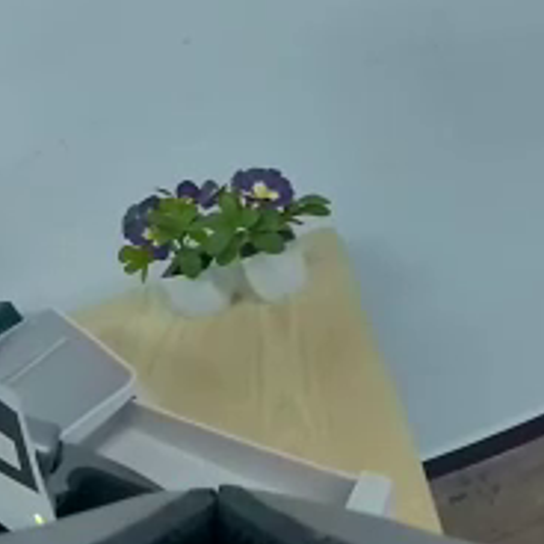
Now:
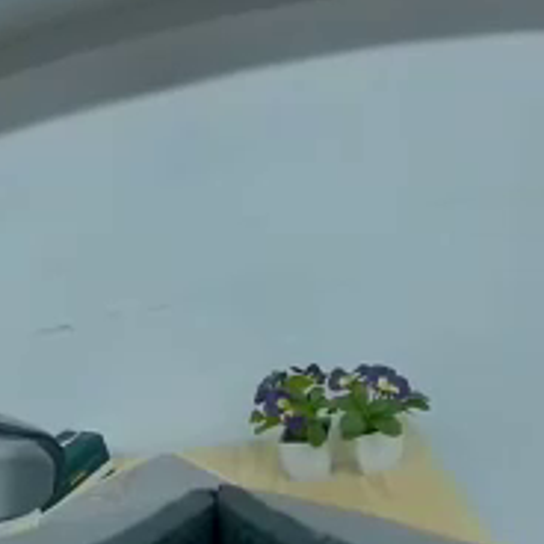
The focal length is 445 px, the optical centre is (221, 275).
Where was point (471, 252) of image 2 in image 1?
[395, 17]
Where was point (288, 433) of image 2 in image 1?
[169, 269]
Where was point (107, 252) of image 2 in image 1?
out of view
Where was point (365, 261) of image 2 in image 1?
[254, 48]
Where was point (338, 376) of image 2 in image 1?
[210, 190]
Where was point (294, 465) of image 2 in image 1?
[182, 302]
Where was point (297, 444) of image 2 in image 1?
[175, 279]
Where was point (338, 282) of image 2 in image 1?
[225, 80]
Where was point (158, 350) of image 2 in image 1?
[46, 201]
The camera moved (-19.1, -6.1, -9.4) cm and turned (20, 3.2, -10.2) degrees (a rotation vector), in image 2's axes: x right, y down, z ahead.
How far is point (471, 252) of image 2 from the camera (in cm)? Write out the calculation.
Same point in image 1: (395, 17)
Lens distortion: too large to triangulate
Depth ≈ 70.6 cm
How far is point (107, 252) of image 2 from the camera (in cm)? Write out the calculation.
Same point in image 1: out of view, so can't triangulate
Depth ≈ 71.1 cm
